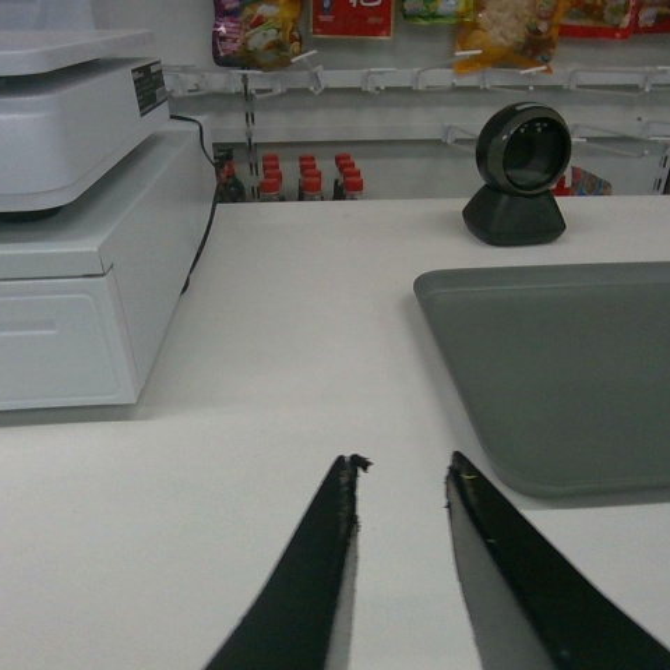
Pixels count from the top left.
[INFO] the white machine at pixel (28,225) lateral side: Left
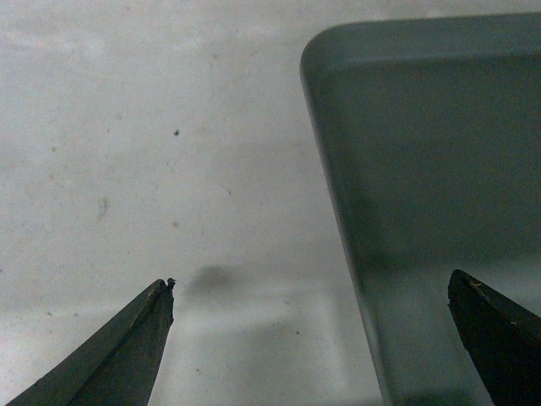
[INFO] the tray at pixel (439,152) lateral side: Right
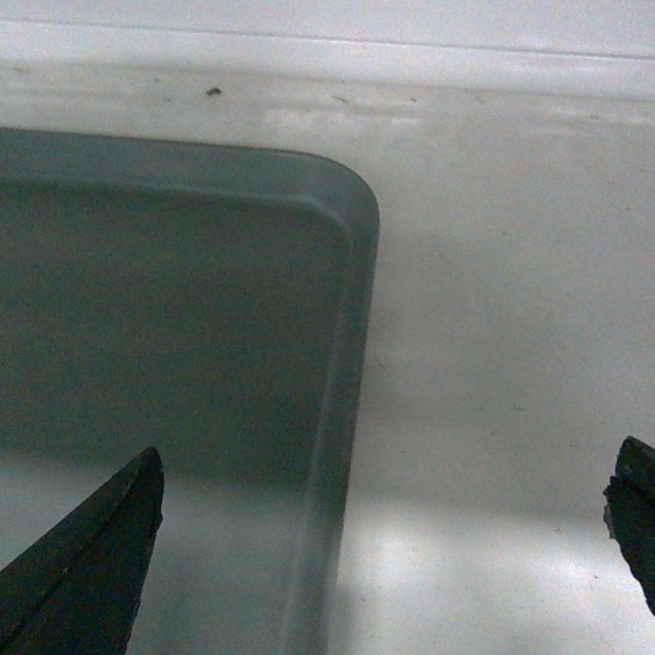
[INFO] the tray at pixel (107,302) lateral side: Left
